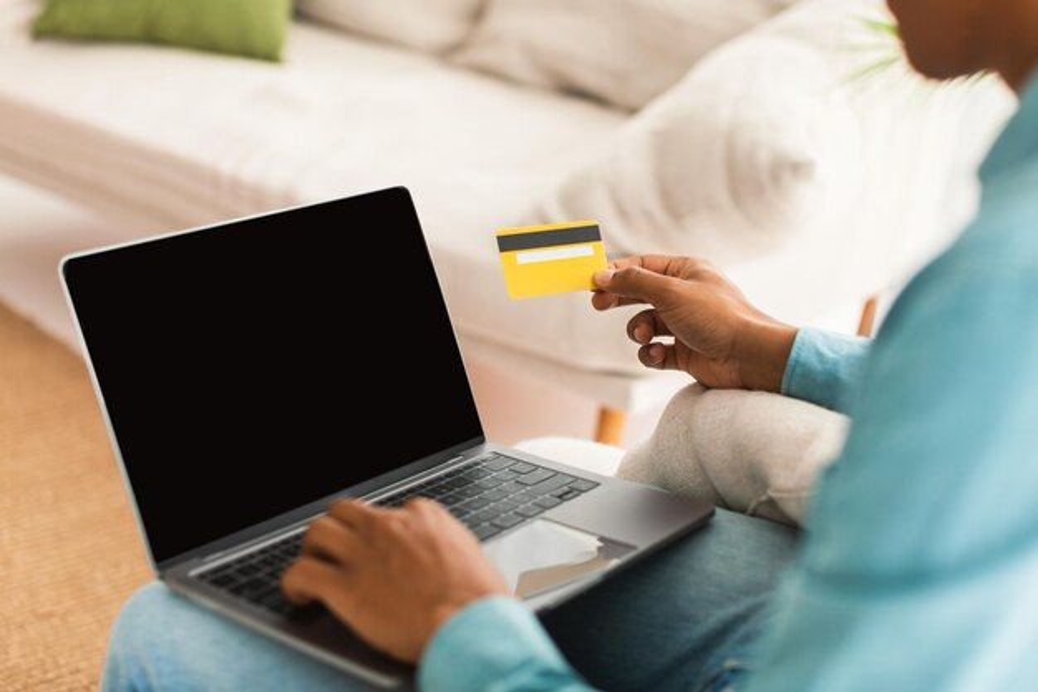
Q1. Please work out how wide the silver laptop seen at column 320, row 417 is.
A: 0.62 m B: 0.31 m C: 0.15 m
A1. B

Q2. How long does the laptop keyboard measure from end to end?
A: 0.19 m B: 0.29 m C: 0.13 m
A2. B

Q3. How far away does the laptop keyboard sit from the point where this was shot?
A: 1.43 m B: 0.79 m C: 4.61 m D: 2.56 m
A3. A

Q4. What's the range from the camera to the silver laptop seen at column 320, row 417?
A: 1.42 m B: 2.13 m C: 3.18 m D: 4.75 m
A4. A

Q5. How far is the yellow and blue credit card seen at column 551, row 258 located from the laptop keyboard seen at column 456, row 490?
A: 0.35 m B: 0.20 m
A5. B

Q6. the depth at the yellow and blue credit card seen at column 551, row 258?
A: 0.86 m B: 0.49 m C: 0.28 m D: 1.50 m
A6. D

